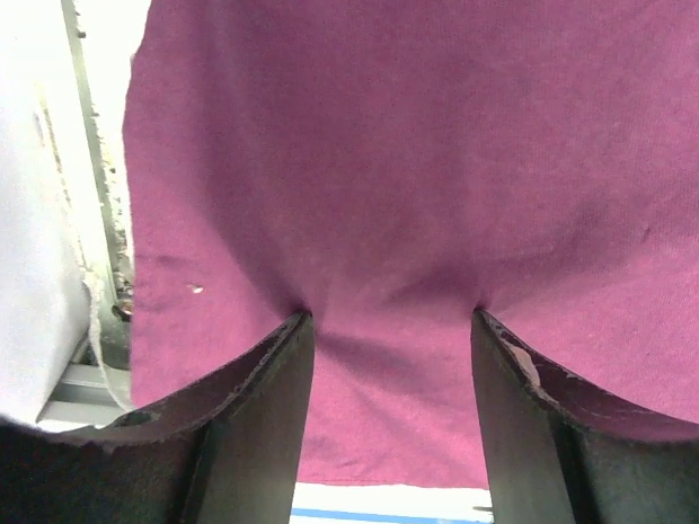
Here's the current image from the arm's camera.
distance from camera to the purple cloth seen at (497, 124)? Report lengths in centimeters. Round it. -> Estimated at 11 cm.
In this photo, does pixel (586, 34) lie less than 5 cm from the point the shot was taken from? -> nope
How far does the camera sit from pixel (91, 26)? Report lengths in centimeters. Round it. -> Somewhere near 15 cm.
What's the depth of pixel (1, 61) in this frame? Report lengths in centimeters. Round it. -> 14 cm or so.
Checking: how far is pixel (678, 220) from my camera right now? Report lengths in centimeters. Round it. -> Depth: 12 cm.
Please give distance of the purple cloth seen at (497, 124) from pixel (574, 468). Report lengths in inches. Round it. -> Looks like 3 in.
